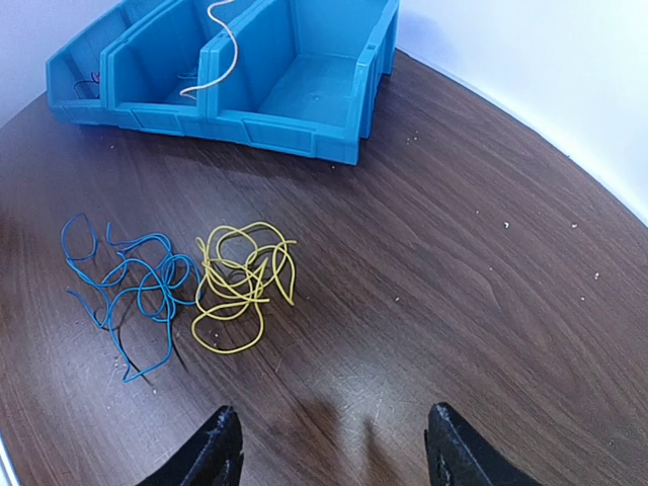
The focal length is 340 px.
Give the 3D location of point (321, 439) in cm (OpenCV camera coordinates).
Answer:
(-0.5, 14.3, 21.9)

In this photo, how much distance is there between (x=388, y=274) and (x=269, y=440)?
6.39 inches

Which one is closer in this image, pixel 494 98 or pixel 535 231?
pixel 535 231

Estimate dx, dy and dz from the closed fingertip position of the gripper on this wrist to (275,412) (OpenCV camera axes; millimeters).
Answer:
(-41, 72, 138)

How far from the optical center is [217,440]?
0.072 metres

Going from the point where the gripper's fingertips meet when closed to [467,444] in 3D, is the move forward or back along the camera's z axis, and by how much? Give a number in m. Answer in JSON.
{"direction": "back", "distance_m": 0.026}

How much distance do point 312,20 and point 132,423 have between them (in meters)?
0.503

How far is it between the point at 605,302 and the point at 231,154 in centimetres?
42.0

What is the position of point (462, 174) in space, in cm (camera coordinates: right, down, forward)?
(13.8, -6.9, 33.5)

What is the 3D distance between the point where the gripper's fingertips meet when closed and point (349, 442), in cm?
15.5

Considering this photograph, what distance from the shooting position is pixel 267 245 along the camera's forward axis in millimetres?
300

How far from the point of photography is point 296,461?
212mm

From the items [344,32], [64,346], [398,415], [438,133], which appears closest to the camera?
[398,415]

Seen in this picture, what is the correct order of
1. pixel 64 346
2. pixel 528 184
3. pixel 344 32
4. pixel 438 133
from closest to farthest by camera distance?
pixel 64 346
pixel 528 184
pixel 438 133
pixel 344 32

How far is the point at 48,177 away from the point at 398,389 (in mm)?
502

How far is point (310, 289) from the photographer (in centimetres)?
27.8

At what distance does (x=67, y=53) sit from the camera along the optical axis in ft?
1.138

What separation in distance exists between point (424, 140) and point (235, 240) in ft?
0.746

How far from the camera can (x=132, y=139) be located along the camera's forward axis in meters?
0.383

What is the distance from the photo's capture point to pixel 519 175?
334 mm

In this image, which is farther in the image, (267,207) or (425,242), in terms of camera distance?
(267,207)

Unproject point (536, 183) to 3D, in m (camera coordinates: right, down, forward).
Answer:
(0.228, -0.063, 0.328)

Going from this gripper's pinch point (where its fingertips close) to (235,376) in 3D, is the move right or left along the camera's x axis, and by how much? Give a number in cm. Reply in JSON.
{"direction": "left", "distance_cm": 7.4}

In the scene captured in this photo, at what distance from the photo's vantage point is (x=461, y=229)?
0.993 ft

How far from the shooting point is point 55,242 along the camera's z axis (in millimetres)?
309

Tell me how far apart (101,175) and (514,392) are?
1.603ft

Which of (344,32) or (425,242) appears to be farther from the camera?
(344,32)
